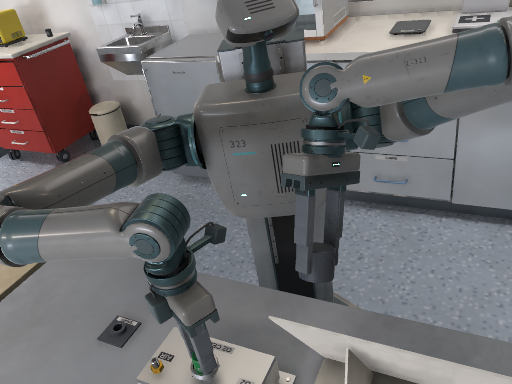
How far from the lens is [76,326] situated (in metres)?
0.941

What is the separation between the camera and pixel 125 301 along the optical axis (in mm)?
981

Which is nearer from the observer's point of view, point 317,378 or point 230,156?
point 317,378

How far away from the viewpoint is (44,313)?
0.989 metres

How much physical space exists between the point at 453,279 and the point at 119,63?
2.553m

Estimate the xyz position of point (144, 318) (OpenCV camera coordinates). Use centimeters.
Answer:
(-23.0, 26.1, 93.0)

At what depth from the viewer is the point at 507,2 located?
2.069m

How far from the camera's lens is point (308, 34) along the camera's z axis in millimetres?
2292

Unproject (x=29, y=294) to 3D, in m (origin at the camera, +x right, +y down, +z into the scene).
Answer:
(-0.529, 0.239, 1.052)

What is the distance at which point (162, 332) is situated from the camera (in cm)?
89.0

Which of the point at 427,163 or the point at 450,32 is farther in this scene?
the point at 427,163

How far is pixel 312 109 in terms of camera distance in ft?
2.083

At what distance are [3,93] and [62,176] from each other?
3.179 metres

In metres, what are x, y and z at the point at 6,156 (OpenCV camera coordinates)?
(-2.249, -0.320, 4.062)

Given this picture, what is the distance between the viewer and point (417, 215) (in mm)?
2433

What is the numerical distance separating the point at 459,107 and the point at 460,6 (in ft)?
6.526

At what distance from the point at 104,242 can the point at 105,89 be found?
11.825 feet

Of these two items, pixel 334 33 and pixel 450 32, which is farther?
pixel 334 33

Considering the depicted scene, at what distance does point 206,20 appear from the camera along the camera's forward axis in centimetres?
309.4

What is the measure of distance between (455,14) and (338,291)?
61.11 inches

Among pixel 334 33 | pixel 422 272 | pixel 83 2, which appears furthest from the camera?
pixel 83 2

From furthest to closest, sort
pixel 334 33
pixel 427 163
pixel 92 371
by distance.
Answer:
pixel 334 33 → pixel 427 163 → pixel 92 371

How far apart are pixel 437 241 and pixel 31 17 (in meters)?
3.612
